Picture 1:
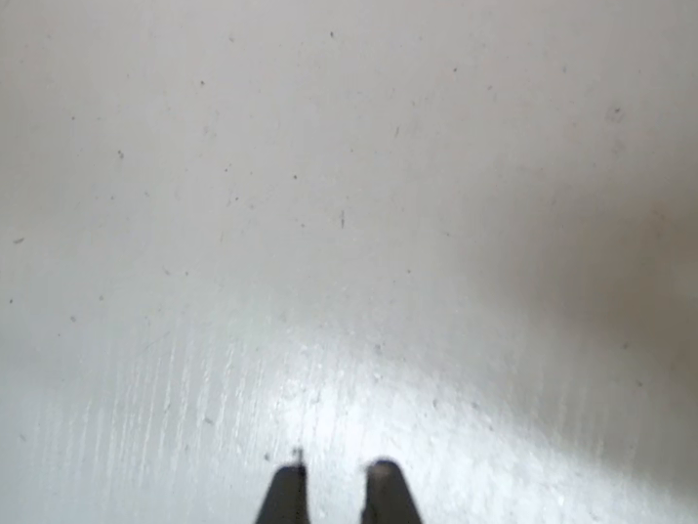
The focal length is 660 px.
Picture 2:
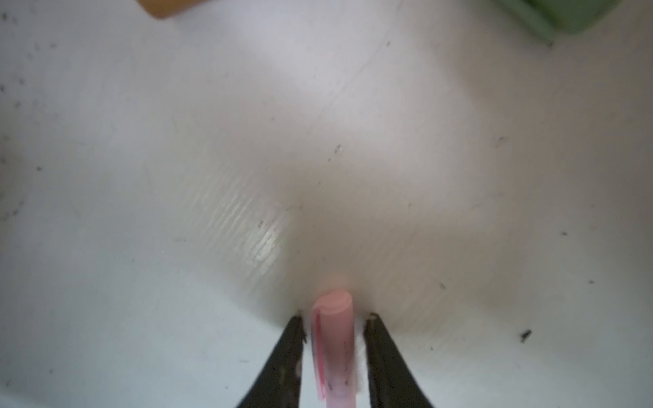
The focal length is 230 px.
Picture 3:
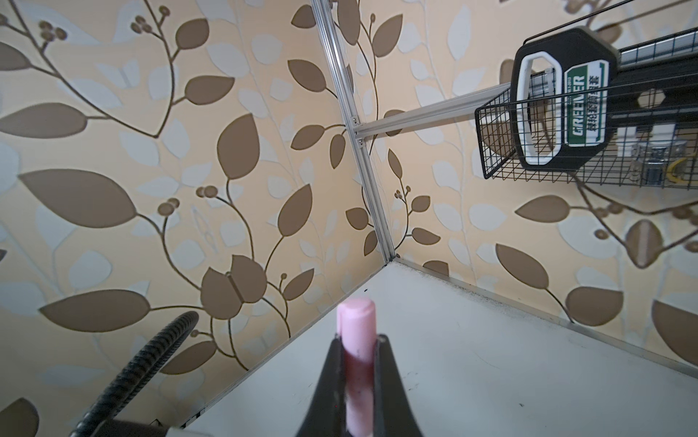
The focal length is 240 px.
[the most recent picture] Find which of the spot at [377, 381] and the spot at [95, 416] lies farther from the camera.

The spot at [95, 416], by depth.

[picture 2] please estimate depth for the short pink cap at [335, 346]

Roughly 8.9 centimetres.

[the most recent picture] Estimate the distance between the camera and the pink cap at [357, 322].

The camera is 8.2 centimetres from the pink cap at [357, 322].

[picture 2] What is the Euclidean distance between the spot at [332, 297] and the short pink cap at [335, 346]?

~1.7 centimetres

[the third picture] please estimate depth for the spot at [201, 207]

The spot at [201, 207] sits about 56.3 centimetres away.

